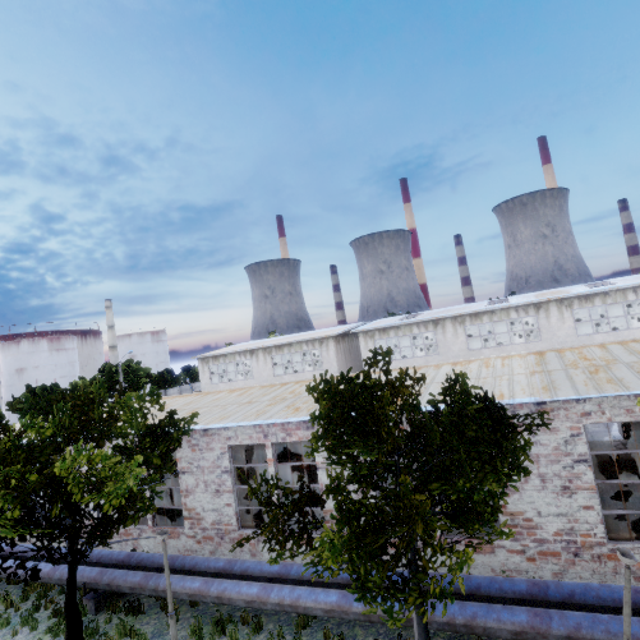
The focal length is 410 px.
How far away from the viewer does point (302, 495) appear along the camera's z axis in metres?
8.10

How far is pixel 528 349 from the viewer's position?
102ft

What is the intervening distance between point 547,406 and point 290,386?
40.1 feet

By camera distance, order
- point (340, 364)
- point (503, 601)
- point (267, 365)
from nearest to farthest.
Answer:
point (503, 601) → point (340, 364) → point (267, 365)

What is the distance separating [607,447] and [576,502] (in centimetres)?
1178

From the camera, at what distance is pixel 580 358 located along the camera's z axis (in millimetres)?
14038

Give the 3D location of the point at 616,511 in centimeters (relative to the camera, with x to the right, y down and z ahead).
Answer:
(786, 509, 1052)

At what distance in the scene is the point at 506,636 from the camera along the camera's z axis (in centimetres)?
865

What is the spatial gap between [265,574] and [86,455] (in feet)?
20.4

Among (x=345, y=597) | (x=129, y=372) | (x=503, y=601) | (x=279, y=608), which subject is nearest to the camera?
(x=503, y=601)

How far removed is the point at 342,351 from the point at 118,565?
27121 millimetres

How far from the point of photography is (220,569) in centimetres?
1333

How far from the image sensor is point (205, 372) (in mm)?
45427

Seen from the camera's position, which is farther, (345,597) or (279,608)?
(279,608)

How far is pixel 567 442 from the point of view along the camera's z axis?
1087 cm

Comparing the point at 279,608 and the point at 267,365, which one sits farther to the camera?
the point at 267,365

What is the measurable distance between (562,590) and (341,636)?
5521 millimetres

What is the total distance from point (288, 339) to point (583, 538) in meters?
34.1

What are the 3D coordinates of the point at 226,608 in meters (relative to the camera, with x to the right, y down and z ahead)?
(-2.78, 8.84, 13.22)

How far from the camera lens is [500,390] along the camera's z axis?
1262 cm

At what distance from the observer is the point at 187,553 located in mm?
17001

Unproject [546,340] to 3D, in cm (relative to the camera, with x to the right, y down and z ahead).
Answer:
(1751, 165, 3043)

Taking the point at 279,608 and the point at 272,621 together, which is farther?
the point at 272,621
